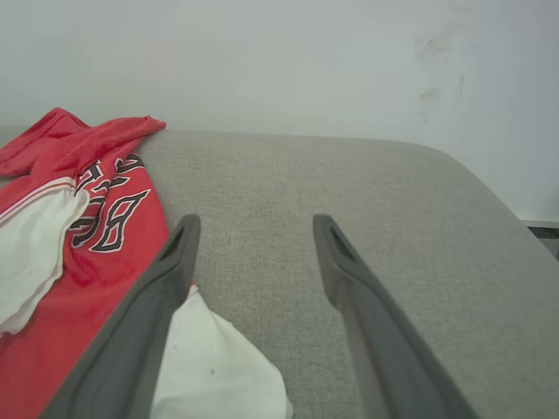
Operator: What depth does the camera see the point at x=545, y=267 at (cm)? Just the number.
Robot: 28
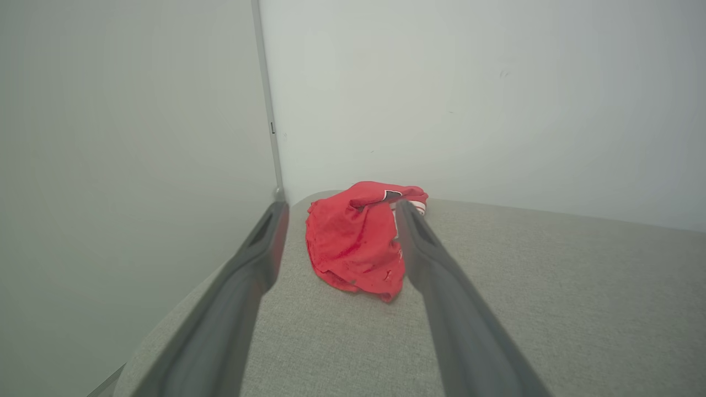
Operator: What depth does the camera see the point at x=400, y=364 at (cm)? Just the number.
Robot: 24
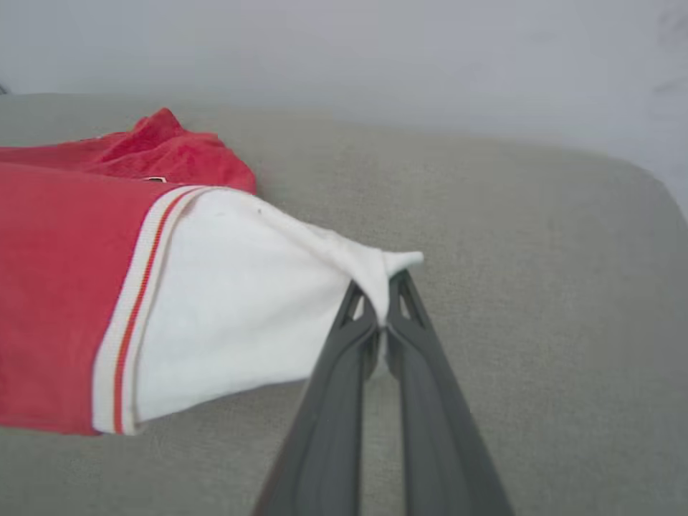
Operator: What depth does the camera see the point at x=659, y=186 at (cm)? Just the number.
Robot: 39
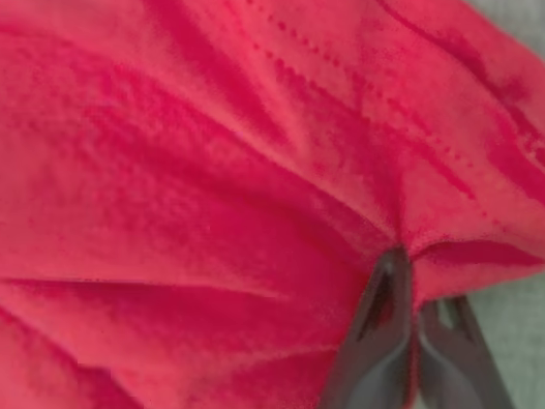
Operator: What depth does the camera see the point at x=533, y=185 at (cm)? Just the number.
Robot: 8
